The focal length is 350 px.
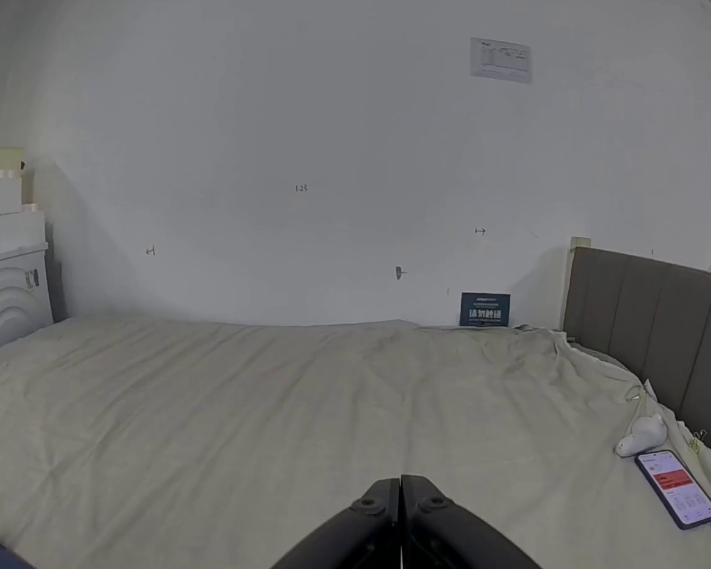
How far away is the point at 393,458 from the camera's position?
46.4 cm

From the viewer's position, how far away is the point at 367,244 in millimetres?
1175

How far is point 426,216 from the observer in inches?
44.80

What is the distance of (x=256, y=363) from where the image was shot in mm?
816

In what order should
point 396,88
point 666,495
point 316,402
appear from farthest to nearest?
1. point 396,88
2. point 316,402
3. point 666,495

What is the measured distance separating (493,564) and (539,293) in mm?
1242

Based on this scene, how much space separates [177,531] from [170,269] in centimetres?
113.9

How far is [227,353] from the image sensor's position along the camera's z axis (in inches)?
34.92

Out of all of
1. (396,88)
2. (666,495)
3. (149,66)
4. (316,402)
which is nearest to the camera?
(666,495)

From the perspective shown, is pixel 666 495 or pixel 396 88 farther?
pixel 396 88

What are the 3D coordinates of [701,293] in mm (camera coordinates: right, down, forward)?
(607, -7, 417)

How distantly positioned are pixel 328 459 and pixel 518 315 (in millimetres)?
932

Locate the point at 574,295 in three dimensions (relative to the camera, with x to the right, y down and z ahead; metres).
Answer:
(0.682, 0.021, 0.956)

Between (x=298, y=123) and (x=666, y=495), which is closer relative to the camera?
(x=666, y=495)

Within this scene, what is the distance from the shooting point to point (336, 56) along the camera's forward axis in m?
1.082

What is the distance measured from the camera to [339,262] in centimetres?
119.5

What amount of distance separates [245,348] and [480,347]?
2.107 feet

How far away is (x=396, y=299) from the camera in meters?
1.192

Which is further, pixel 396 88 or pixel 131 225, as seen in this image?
pixel 131 225

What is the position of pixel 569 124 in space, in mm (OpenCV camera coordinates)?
(727, -596, 1016)

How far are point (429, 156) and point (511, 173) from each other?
0.931 ft

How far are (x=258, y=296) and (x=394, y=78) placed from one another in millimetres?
891

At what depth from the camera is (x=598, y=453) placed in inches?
16.01
